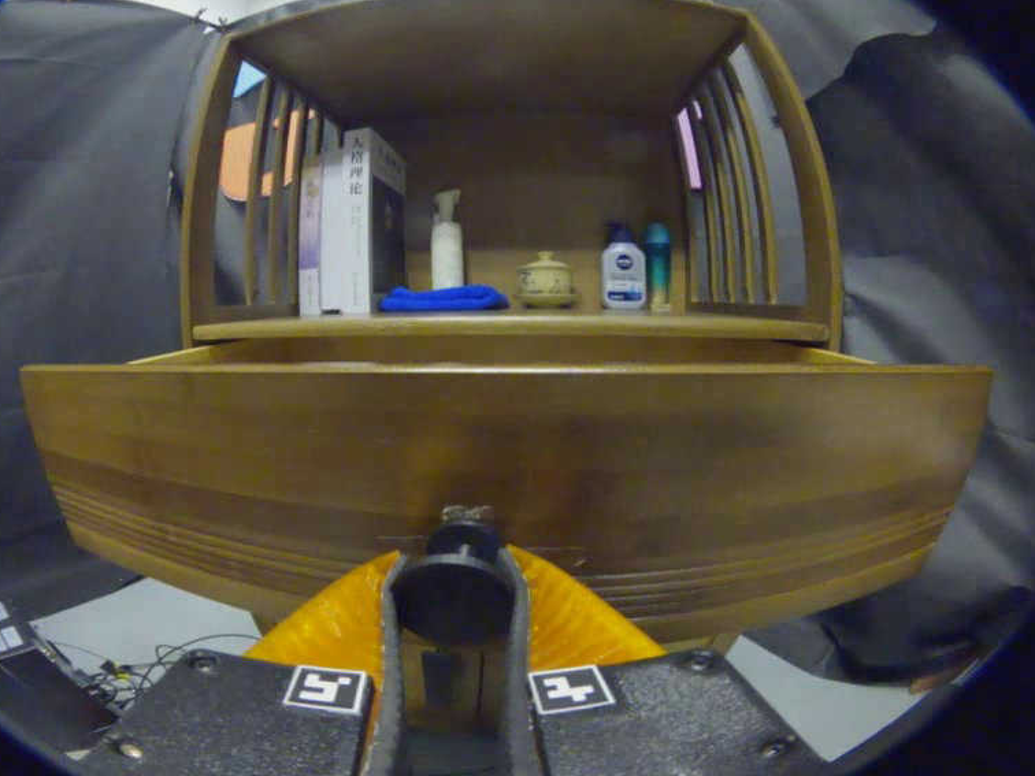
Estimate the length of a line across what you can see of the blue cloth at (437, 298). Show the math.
Real size ≈ 14.4 cm
Edges: (381, 300), (504, 296)
Size in pixels = √((504 - 381)² + (300 - 296)²) = 123 px
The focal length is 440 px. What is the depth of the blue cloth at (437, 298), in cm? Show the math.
Distance = focal length × real size / size in pixels = 440 × 14.4 / 123 = 51.5 cm
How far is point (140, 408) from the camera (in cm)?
14.5
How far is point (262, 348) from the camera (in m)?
0.339
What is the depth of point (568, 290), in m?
0.563
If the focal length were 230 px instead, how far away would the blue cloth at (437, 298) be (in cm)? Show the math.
Distance = focal length × real size / size in pixels = 230 × 14.4 / 123 = 26.9 cm
